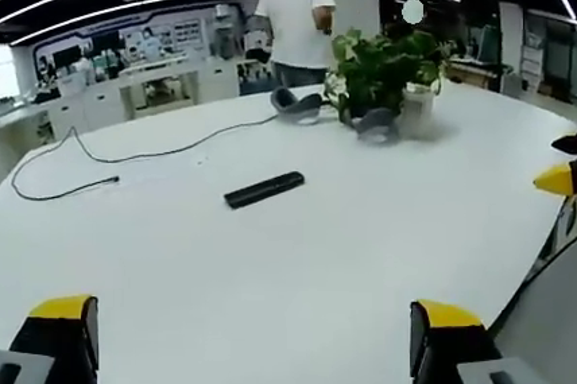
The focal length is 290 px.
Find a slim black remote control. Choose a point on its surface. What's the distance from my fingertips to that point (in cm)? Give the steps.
Where the fingertips would meet: at (252, 270), depth ≈ 12.4 cm
Slim black remote control: at (263, 190), depth ≈ 49.5 cm
Forward = object depth - fingertip depth = 49.5 - 12.4 = 37.1 cm
Right of the fingertips ≈ 1.3 cm
Down from the fingertips ≈ 0.2 cm
Distance = √(forward² + right² + down²) = √(37.1² + 1.3² + 0.2²) = 37.1 cm
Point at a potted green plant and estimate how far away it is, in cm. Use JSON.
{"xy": [388, 77], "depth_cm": 65.8}
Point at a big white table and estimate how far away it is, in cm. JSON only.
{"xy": [216, 286], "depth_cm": 32.1}
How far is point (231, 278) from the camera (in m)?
0.330
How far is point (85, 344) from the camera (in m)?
0.068
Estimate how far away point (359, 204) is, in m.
0.441
